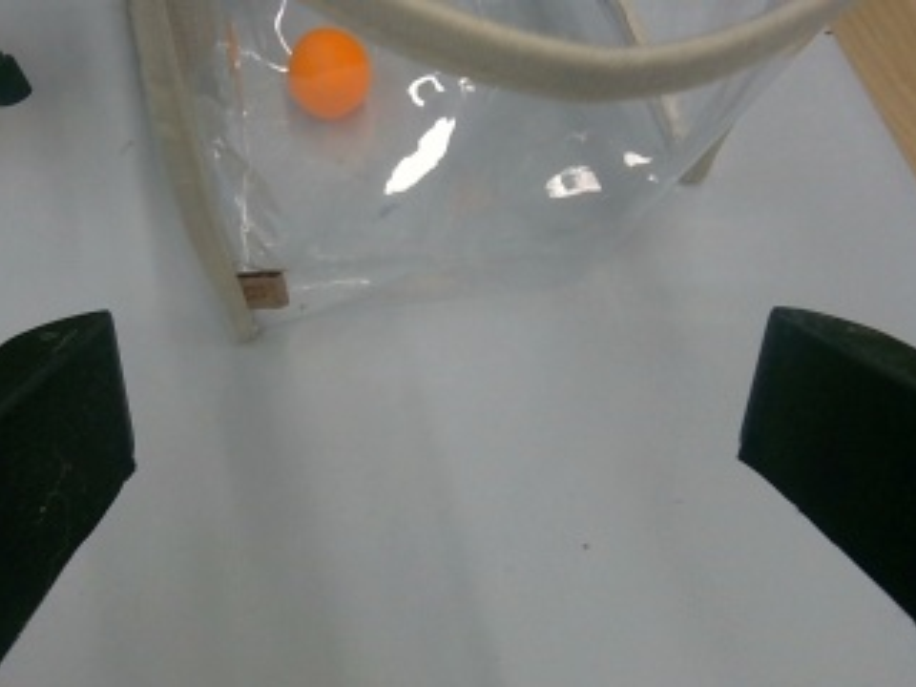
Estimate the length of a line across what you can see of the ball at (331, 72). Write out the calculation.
True size ≈ 4.2 cm
Opposite edges: (287, 72), (370, 72)
Size in pixels = 370 - 287 = 83 px
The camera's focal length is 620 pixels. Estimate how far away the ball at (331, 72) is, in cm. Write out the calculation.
Distance from the camera = focal length · true size / size in pixels = 620 · 4.2 / 83 = 31.4 cm
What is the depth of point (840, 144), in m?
0.308
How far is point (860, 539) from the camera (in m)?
0.072
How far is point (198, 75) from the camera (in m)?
0.152
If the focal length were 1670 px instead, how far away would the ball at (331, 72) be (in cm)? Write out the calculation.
Distance from the camera = focal length · true size / size in pixels = 1670 · 4.2 / 83 = 84.5 cm
